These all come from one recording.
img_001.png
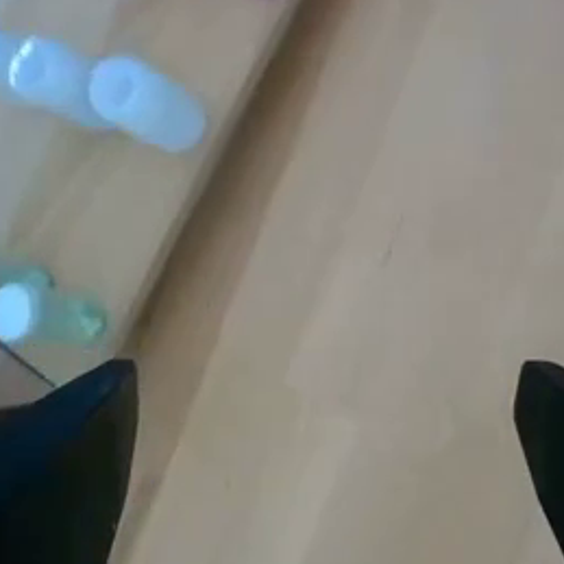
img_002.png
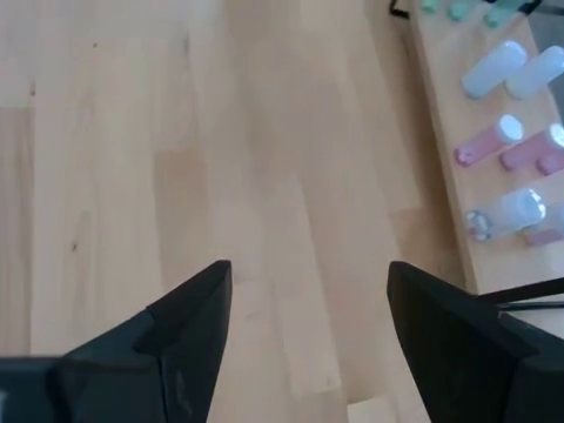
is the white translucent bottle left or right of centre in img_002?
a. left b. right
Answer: b.
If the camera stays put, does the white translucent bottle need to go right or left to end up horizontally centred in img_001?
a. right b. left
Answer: a.
